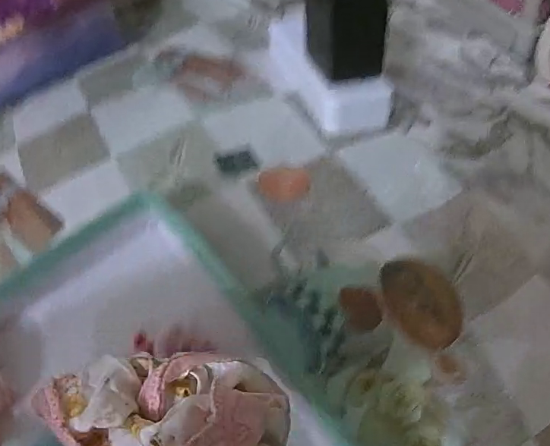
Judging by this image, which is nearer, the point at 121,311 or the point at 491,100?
the point at 121,311

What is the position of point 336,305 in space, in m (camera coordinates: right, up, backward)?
(0.031, -0.040, -0.228)

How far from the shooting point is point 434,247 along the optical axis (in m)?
0.247

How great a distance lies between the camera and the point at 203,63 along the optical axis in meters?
0.356

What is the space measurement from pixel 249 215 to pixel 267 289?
47mm

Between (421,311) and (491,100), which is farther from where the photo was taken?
(491,100)

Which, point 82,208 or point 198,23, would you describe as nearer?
point 82,208

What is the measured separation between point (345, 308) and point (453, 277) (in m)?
0.064

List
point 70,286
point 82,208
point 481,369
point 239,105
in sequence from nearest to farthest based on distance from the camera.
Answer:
point 481,369 < point 70,286 < point 82,208 < point 239,105

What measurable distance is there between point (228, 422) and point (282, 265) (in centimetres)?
13.7

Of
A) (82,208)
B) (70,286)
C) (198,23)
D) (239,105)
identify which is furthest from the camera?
(198,23)

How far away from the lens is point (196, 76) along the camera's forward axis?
343 mm

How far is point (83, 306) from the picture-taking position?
0.746ft

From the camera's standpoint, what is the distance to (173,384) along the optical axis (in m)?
0.119

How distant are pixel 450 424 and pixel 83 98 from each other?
336 mm

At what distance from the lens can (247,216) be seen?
0.261 meters

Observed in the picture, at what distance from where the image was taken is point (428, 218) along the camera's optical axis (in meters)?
0.259

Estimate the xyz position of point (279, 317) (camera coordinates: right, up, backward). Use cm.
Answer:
(0.3, -4.6, -22.4)

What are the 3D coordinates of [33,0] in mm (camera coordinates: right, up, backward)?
(-185, 202, -324)

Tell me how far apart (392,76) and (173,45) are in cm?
18.0

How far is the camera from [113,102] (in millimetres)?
333

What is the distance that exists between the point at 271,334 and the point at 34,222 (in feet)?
0.567

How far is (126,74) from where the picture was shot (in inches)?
14.09
